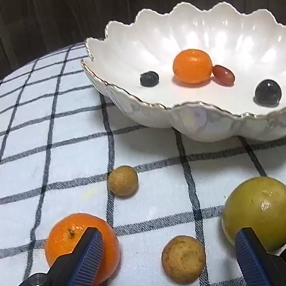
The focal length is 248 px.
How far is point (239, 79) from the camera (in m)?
0.278
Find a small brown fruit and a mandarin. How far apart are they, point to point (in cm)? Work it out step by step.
Small brown fruit: at (183, 258), depth ~ 12.9 cm
Mandarin: at (192, 66), depth ~ 25.1 cm
Difference across the image ~ 16.0 cm
Depth difference = 25.1 - 12.9 = 12.2 cm
Total distance = sqrt(difference across the image**2 + depth difference**2) = sqrt(16.0**2 + 12.2**2) = 20.1 cm
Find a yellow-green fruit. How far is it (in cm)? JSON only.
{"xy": [259, 210], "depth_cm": 12.6}
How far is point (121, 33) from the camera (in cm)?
28.5
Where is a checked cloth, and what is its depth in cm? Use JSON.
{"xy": [18, 151], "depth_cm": 22.4}
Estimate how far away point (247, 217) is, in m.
0.128
